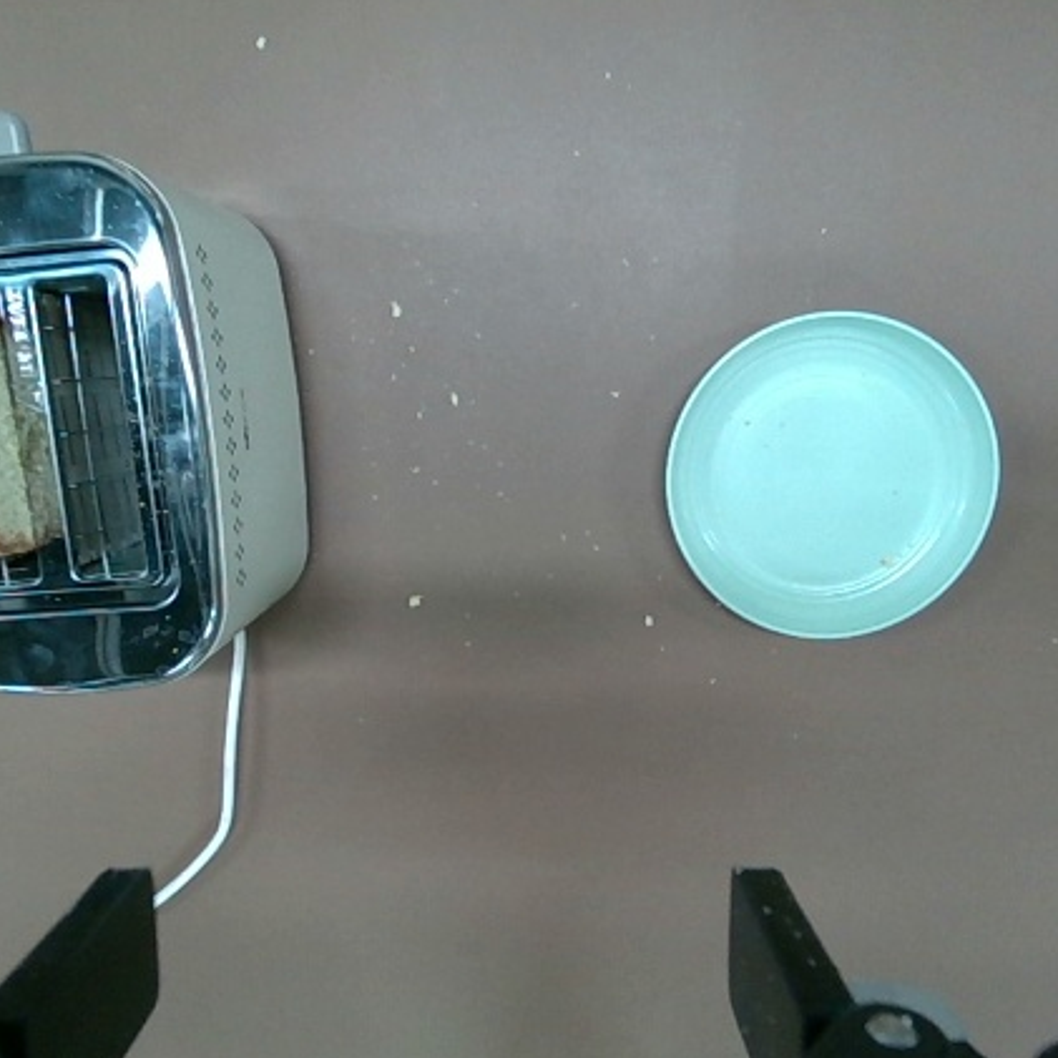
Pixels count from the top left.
What's the actual width across the blue plate located at (833, 458) (m)? Number only. Answer: 0.198
Give me the depth of the blue plate located at (833, 458). I need it in m. Number only. Answer: 0.599
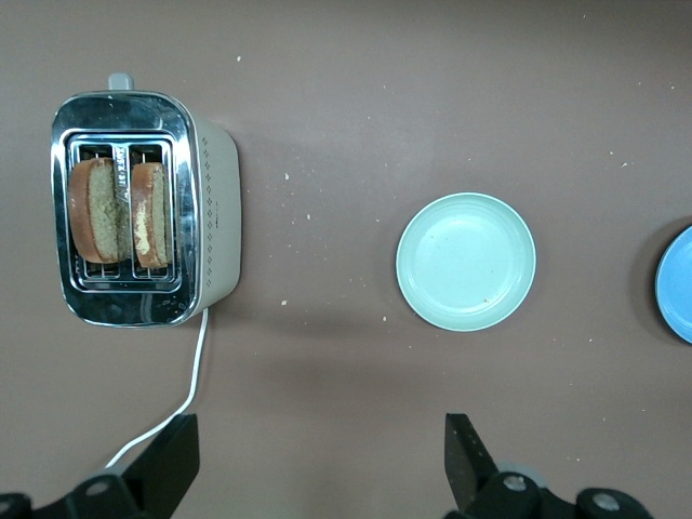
What's the actual width across the pale green round plate located at (467, 249) (m)? Number only. Answer: 0.198
Give me the depth of the toaster located at (128, 124). I need it in m. Number only. Answer: 0.422
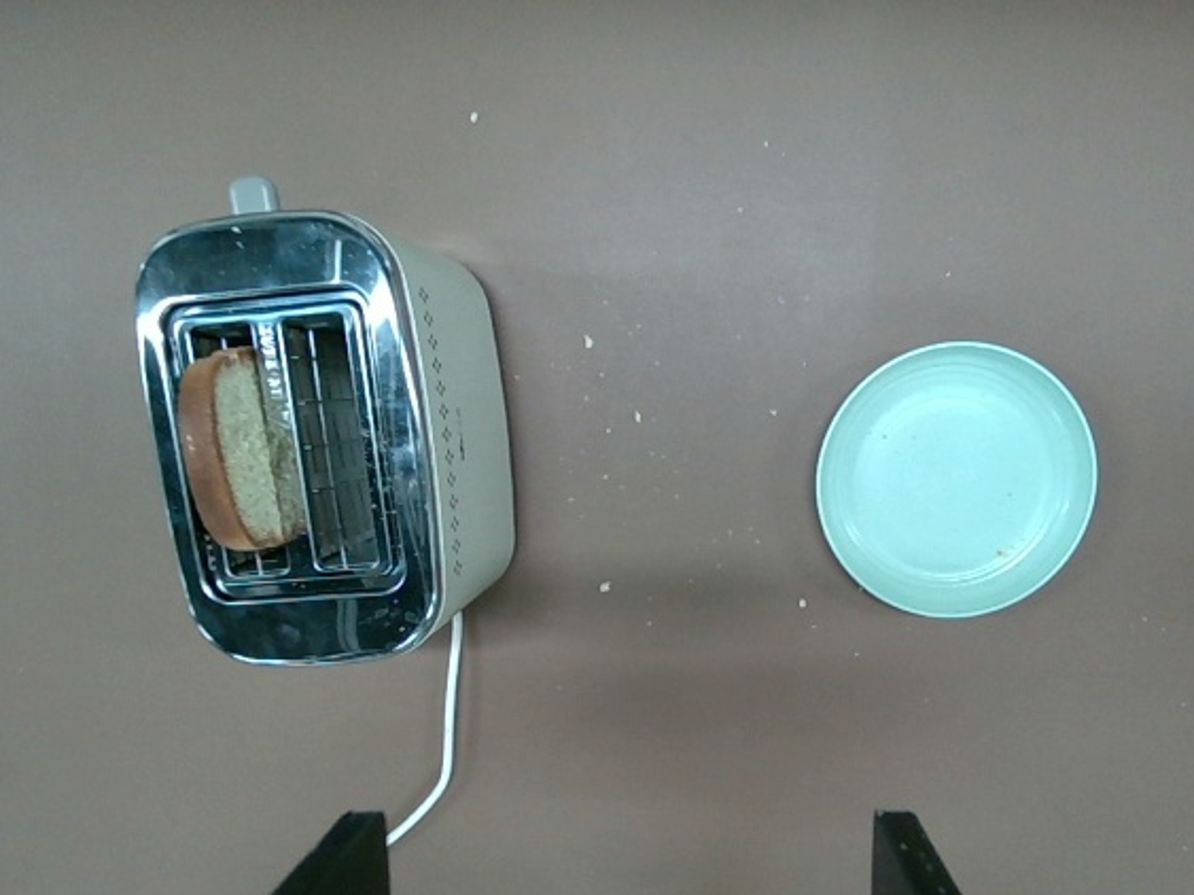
Give me the depth of the blue plate located at (959, 457). I need it in m. Number only. Answer: 0.598
